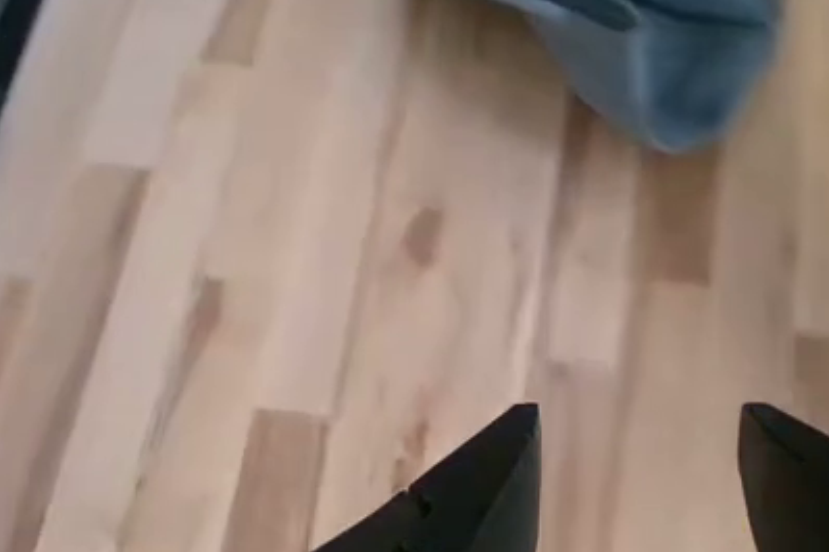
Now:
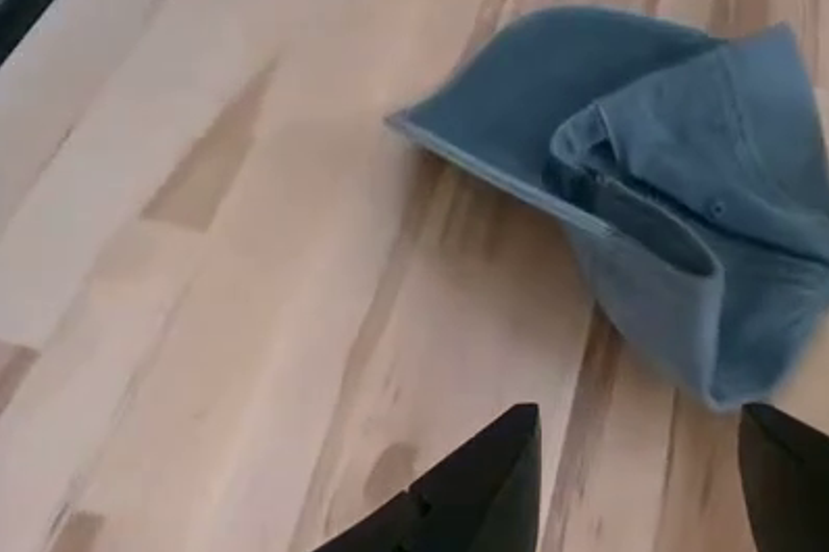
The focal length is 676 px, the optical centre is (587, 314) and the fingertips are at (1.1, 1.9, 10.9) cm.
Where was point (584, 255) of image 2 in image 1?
[549, 40]
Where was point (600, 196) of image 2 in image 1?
out of view
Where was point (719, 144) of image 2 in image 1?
out of view
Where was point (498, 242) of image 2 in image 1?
[484, 47]
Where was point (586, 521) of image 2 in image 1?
[575, 253]
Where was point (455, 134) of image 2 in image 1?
out of view
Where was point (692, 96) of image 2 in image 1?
out of view
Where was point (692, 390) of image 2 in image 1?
[641, 134]
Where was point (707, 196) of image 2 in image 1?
out of view
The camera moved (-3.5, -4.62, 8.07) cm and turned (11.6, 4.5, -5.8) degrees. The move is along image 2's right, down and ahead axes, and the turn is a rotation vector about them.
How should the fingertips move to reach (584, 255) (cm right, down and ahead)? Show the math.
Match in image 1: (549, 40)
Lens distortion: small
Without the rotation = (549, 40) rotated by (-11.6, -4.5, 5.8) degrees = (519, 183)
Shift in y = 183 − 255 = -72 px
Pixels from centre = 183 − 314 = -131 px
Depth = (focal length × move down − pixels from centre × move ahead) / shift = (676 × (-4.62) − (-131) × 8.07) / (-72) = (-3123.12 − (-1057.17)) / (-72) = -2065.95 / (-72) = 28.7 cm
Right of the camera = (x − centre x) × depth / focal length = (584 − 587) × 28.7 / 676 = -0.1 cm
Down from the camera = (y − centre y) × depth / focal length = (255 − 314) × 28.7 / 676 = -2.5 cm
From the fingertips = (right, down, depth) − fingertips = (-0.1, -2.5, 28.7) − (1.1, 1.9, 10.9) = (-1.2, -4.4, 17.8) cm
Would the fingertips close on that exact spot? no
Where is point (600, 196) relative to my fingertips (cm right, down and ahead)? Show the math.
Match in image 1: out of view, so can't triangulate
Depth ≈ 29.0 cm
Right of the camera = (x − centre x) × depth / focal length = (600 − 587) × 29.0 / 676 = 0.6 cm
Down from the camera = (y − centre y) × depth / focal length = (196 − 314) × 29.0 / 676 = -5.1 cm
From the fingertips = (right, down, depth) − fingertips = (0.6, -5.1, 29.0) − (1.1, 1.9, 10.9) = (-0.5, -7.0, 18.1) cm
Would the fingertips close on that exact spot? no
